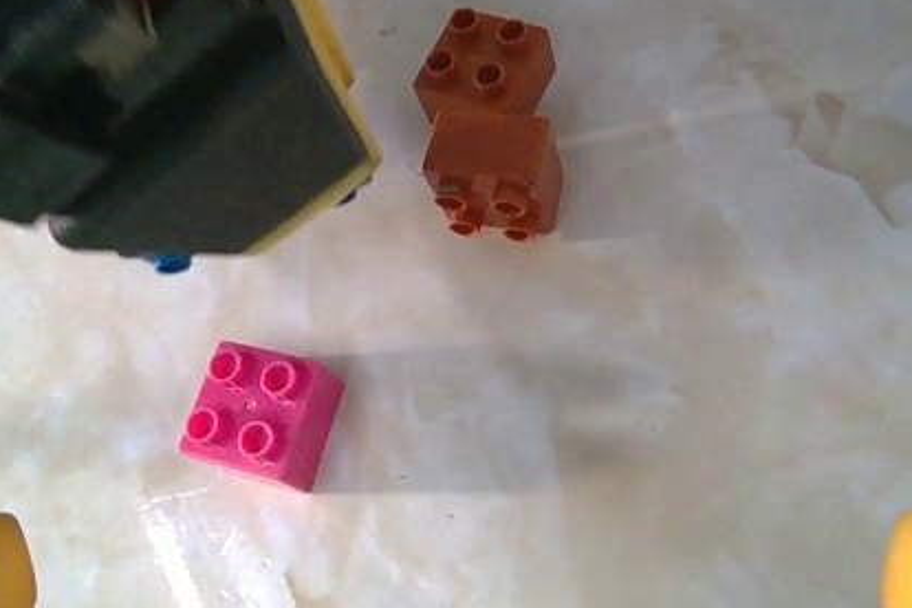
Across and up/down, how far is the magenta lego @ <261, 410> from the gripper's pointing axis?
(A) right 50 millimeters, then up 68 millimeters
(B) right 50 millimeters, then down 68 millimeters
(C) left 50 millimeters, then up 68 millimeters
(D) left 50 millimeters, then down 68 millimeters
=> (D)
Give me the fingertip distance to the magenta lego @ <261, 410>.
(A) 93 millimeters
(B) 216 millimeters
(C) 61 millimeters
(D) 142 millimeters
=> (D)
